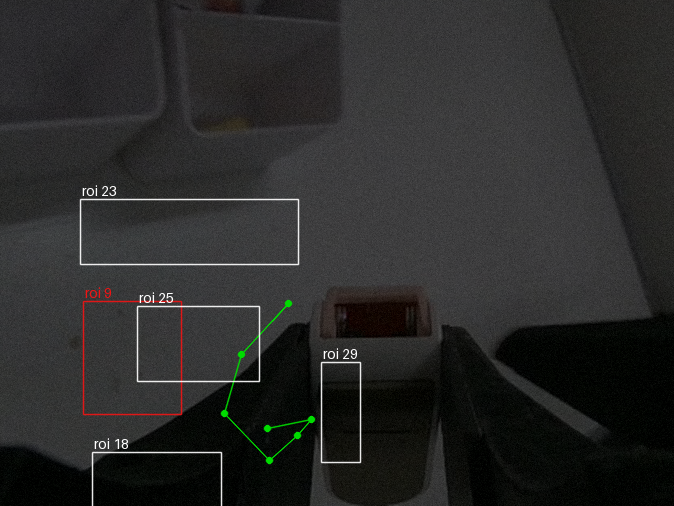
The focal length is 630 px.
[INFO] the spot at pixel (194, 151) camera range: 12.2 in.
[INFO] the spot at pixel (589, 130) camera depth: 26.3 in.
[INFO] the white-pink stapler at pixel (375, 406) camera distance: 4.3 in.
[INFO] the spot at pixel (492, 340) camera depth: 19.1 in.
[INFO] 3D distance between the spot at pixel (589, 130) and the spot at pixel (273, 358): 25.2 in.
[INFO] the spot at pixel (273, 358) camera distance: 4.6 in.
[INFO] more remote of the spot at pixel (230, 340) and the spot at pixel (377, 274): The spot at pixel (377, 274).
